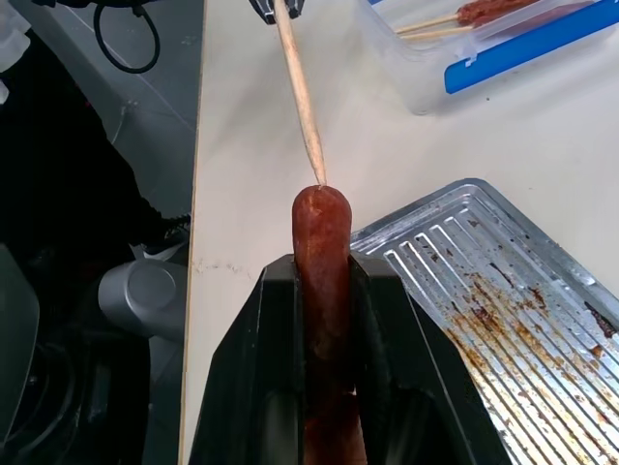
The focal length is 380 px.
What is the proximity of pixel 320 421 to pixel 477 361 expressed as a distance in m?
0.151

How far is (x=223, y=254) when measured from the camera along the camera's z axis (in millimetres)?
287

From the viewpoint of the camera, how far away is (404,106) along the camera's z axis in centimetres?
33.4

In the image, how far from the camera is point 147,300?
1.353ft

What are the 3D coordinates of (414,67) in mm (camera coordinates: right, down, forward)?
(80, -121, 276)

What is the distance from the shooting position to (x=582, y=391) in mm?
181

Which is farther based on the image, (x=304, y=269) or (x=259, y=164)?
(x=259, y=164)

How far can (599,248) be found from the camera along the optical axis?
0.737 ft

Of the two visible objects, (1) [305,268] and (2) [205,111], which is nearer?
(1) [305,268]

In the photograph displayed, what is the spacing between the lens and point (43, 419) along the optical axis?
0.972ft

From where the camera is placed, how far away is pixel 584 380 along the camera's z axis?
18.3 cm

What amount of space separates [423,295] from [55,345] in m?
0.313

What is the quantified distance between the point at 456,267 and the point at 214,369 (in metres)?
0.204

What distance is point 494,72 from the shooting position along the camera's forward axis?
0.289m

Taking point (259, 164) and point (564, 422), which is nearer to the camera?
point (564, 422)

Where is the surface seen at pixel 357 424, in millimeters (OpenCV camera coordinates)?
(11, 40, 80)

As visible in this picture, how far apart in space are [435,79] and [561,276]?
164 millimetres

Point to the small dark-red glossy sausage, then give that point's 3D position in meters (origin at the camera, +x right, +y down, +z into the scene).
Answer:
(322, 254), at (0.004, 0.005, 0.085)
